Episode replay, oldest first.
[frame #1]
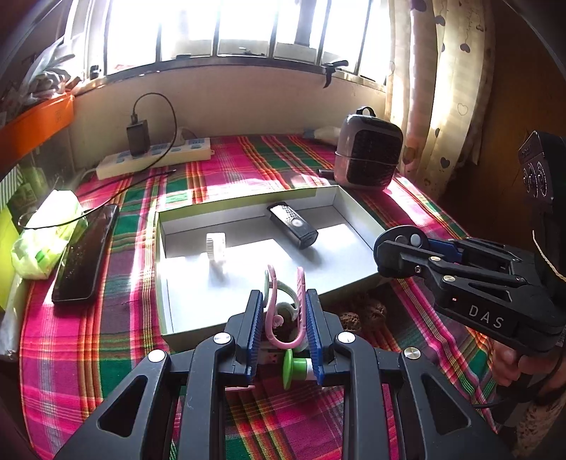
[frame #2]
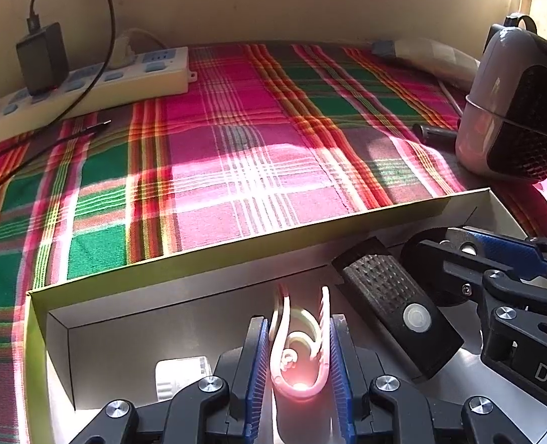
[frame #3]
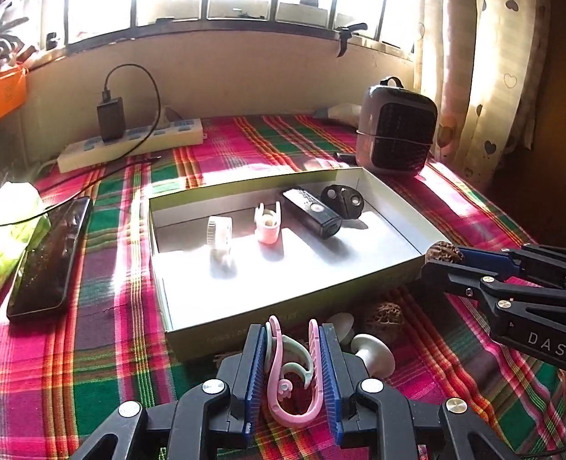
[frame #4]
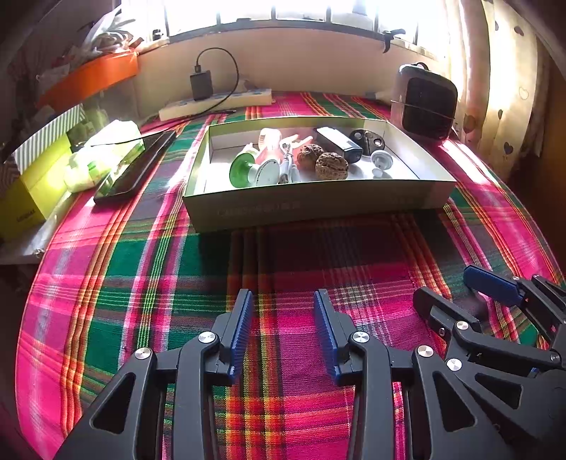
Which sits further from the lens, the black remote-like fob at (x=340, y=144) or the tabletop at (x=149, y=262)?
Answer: the black remote-like fob
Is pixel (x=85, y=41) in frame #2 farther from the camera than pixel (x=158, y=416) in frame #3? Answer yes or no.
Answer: yes
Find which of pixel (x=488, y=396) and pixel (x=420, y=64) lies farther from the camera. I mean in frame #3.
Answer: pixel (x=420, y=64)
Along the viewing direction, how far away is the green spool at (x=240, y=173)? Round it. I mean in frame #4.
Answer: about 18 cm
